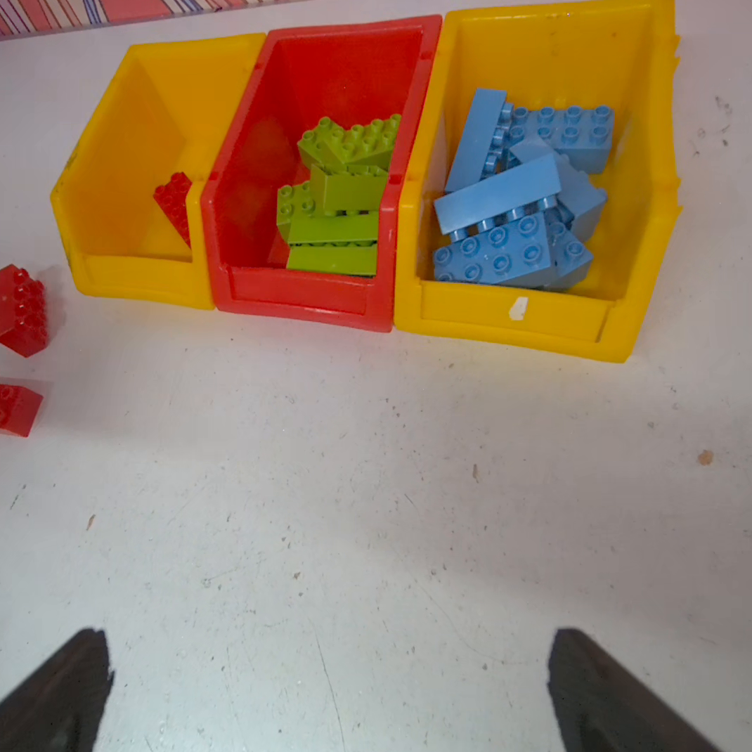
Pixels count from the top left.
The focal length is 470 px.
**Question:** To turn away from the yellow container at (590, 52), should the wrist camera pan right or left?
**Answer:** Left.

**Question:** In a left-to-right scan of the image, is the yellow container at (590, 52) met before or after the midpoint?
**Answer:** After.

